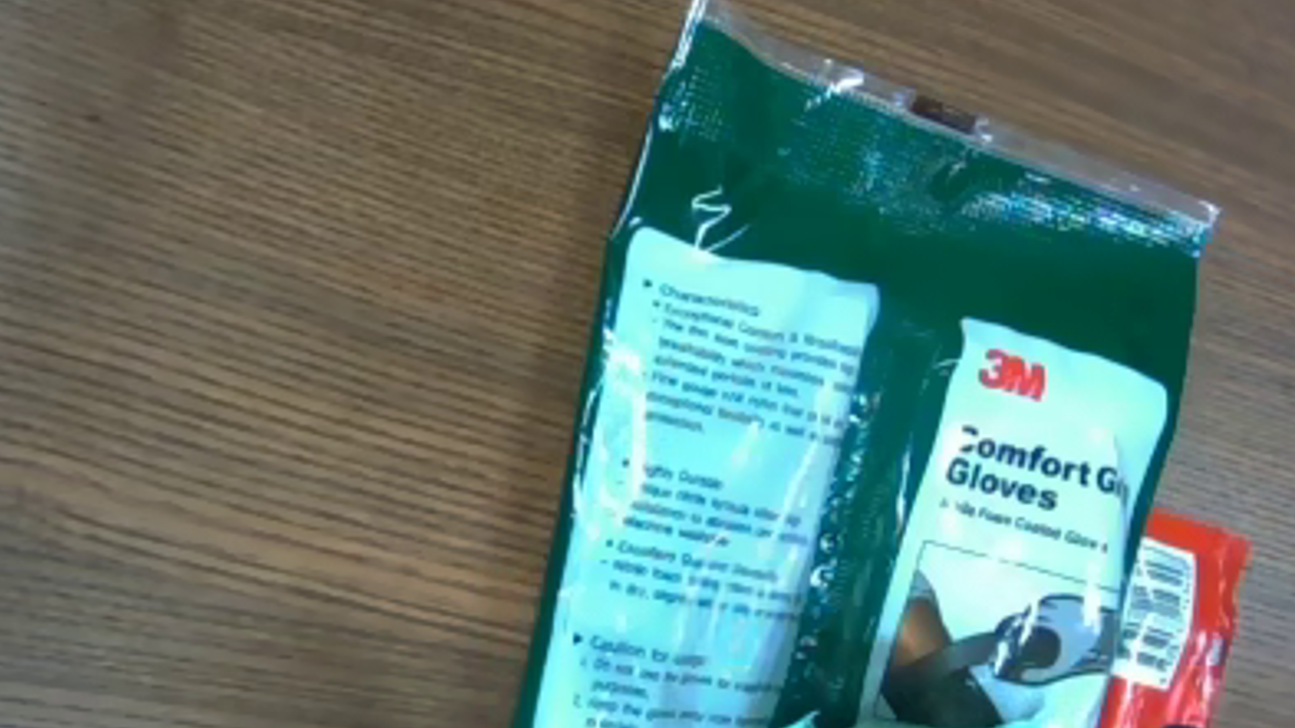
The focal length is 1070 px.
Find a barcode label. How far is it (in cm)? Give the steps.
Position in the image: (1161, 574)
Edges: (1146, 682), (1168, 549)
Size in the image = sqrt((1168 - 1146)^2 + (682 - 549)^2) = 135 px
Actual size ≈ 3.0 cm
Depth = focal length * actual size / size in the image = 1070 * 3.0 / 135 = 23.8 cm
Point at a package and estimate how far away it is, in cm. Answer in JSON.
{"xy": [897, 301], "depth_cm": 21.3}
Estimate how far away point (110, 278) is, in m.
0.188
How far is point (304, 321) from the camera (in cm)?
19.7
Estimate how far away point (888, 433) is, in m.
0.212
